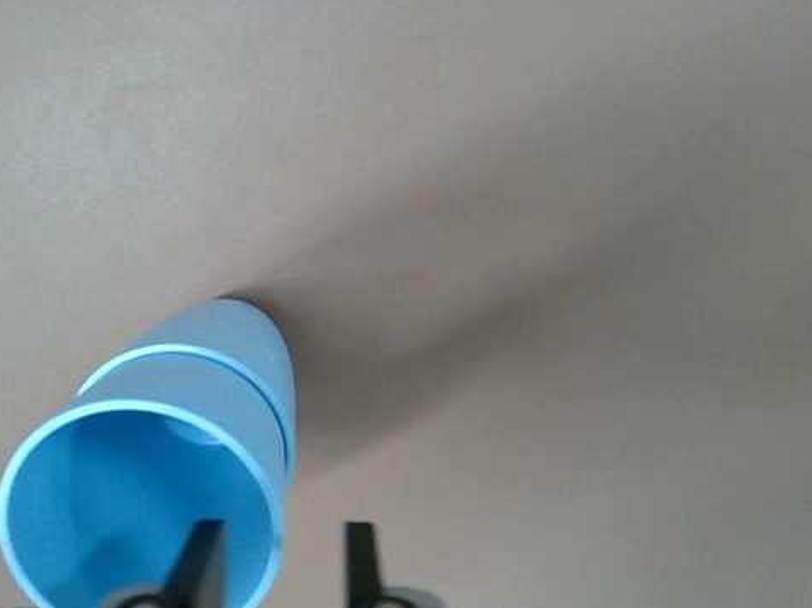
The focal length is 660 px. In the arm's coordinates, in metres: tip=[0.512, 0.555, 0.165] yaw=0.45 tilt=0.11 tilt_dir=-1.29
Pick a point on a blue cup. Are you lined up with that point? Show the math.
Blue cup: at (175, 439)
Where the gripper would land: (289, 556)
Offset right in the picture: about -0.055 m
Offset up in the picture: about -0.013 m (measured parallel to the ground, though from here the point appears above the landing spot)
Picture right, in the arm's axes = (cos(yaw), sin(yaw)) = (cos(0.45), sin(0.45)) = (0.900, 0.435)
Picture up, in the arm's axes = (-sin(yaw), cos(yaw)) = (-0.435, 0.900)
Move = offset right * picture right + offset up * picture up = -0.055 * (0.900, 0.435) + (-0.013) * (-0.435, 0.900) = (-0.044, -0.036) m
Target = tip + move = (0.512, 0.555) + (-0.044, -0.036) = (0.468, 0.519) m
Length of the move = sqrt((-0.044)^2 + (-0.036)^2) = 0.057 m
Lined up (within 0.02 m)? 0.057 >= 0.02, so no
